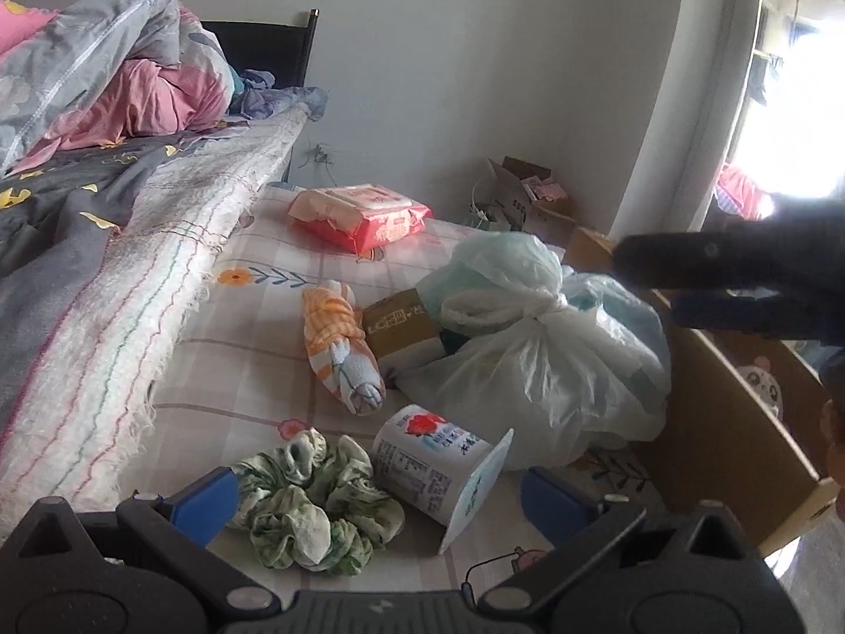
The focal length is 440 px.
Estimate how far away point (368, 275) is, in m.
0.496
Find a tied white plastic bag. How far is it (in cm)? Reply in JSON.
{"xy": [540, 344], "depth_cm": 29.3}
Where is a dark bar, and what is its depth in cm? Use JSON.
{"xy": [728, 274], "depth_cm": 11.0}
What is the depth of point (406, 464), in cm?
23.0
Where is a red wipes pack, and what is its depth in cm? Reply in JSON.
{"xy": [360, 218], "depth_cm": 51.1}
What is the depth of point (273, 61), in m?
1.529
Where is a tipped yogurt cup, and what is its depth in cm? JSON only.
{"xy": [438, 468], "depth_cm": 22.1}
